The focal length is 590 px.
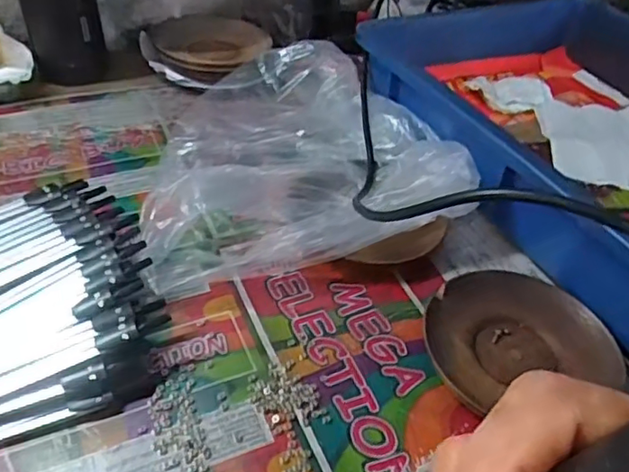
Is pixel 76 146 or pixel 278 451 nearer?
pixel 278 451

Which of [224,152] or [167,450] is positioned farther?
[224,152]

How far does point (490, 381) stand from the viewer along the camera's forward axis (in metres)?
0.343

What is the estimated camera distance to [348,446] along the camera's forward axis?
314 mm

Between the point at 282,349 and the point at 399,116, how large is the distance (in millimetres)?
233

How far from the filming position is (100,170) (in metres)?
0.473

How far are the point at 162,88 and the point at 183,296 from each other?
268 millimetres

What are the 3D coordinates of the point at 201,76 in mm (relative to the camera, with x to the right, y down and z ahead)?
(-113, -160, 586)

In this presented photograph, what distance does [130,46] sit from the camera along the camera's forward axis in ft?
2.062

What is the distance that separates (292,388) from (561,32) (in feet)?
1.727

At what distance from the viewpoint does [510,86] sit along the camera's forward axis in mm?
597

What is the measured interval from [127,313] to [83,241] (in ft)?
0.221

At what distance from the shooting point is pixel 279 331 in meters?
0.366

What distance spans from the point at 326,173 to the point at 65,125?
0.775ft

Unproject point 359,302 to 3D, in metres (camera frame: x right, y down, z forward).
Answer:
(0.030, 0.044, 0.390)

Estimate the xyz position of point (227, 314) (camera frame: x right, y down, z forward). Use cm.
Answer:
(-5.5, 5.0, 37.4)

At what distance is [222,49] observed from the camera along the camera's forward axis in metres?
0.613

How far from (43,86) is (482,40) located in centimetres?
43.6

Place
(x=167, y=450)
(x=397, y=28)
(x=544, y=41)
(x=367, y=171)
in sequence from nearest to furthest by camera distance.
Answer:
(x=167, y=450) < (x=367, y=171) < (x=397, y=28) < (x=544, y=41)

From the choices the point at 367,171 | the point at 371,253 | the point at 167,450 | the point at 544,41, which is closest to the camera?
the point at 167,450

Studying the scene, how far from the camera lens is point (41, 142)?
1.612ft

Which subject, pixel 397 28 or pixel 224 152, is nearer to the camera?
pixel 224 152

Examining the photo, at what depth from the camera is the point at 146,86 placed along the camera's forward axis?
57.3 cm
